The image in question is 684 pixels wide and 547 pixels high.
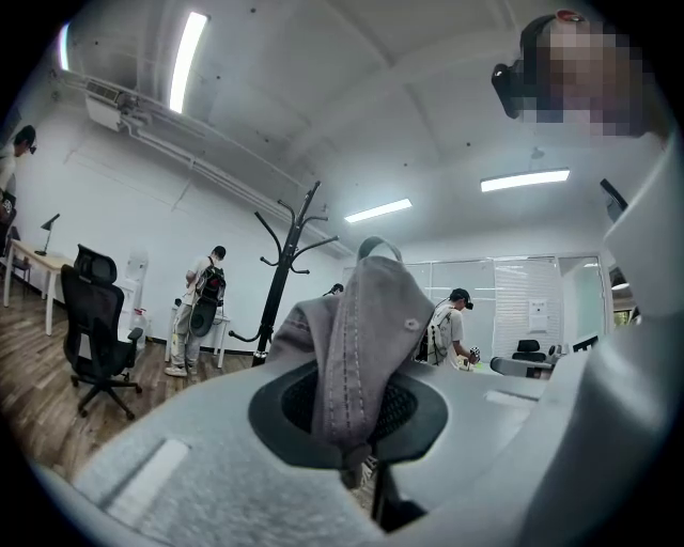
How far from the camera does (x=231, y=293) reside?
2598mm

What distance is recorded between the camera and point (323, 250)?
432.0 centimetres

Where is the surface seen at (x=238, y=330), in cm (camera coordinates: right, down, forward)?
(-194.0, 112.6, 264.0)

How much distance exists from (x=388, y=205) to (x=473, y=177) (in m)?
1.854

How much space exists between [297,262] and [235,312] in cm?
173.6

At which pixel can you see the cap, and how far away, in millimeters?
(364,342), 83 millimeters

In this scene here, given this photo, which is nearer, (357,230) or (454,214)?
(454,214)

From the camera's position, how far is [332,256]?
4.577 m

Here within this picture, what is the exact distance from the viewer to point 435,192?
9.505 ft

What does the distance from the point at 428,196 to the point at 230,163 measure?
13.321ft

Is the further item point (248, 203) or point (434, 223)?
point (434, 223)

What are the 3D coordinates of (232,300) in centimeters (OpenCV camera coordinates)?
(-200.6, 54.5, 260.5)

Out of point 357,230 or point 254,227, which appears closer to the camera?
point 254,227

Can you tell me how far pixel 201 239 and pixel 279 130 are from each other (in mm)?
2365

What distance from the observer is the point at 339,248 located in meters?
4.195

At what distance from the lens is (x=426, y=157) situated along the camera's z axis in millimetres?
2256

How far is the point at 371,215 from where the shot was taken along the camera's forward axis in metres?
2.734

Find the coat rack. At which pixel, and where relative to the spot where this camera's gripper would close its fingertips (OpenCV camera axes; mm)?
[285,274], offset (-250, -41, 565)

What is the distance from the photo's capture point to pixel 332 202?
4020 mm
